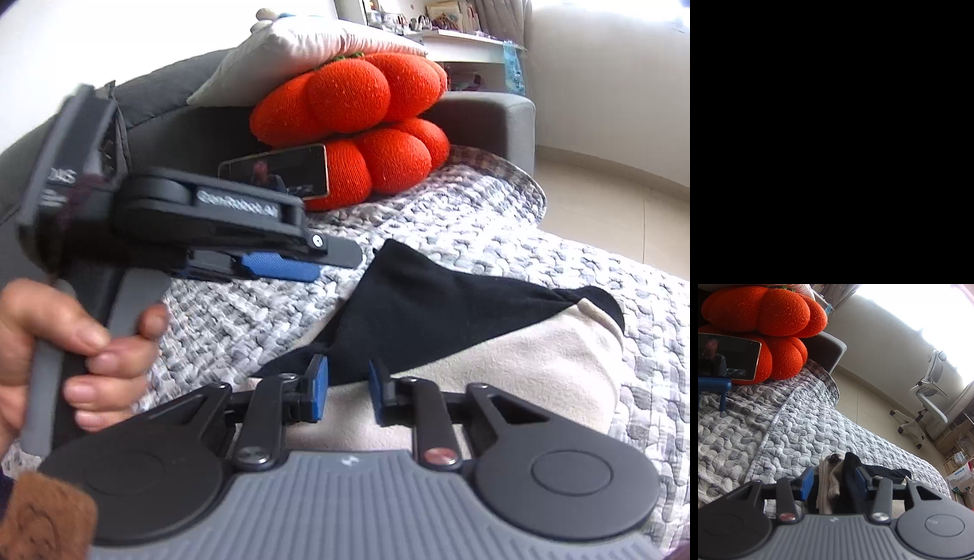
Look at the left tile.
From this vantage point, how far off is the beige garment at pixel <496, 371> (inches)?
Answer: Approximately 6.1 inches
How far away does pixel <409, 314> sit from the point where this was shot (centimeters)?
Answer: Approximately 20.2 centimeters
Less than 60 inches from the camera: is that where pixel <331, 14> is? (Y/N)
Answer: Y
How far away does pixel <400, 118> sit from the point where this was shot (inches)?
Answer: Approximately 19.0 inches
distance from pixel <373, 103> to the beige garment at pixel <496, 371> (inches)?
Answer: Approximately 16.0 inches
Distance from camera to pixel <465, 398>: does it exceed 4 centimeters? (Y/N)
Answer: Y
